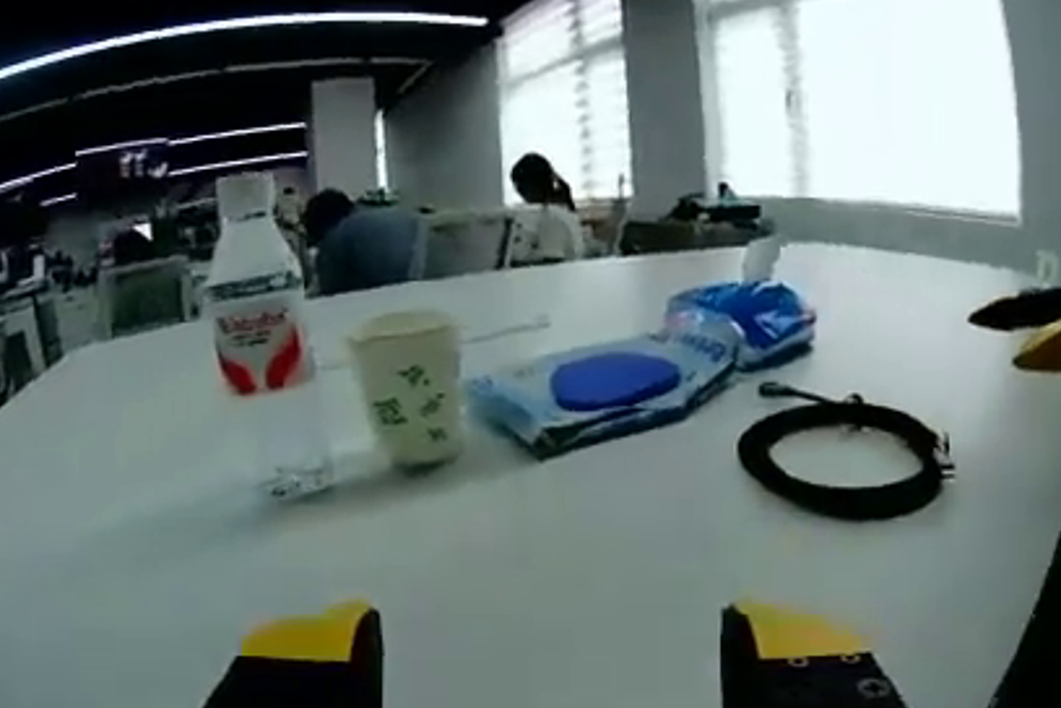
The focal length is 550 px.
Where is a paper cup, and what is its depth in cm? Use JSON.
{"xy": [404, 355], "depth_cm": 28.8}
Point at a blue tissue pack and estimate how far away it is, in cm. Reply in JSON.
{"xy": [560, 402], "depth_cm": 38.4}
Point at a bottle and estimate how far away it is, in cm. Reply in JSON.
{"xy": [253, 290], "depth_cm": 24.1}
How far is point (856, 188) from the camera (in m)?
2.186
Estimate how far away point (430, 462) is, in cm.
31.5
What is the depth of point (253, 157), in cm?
505.5
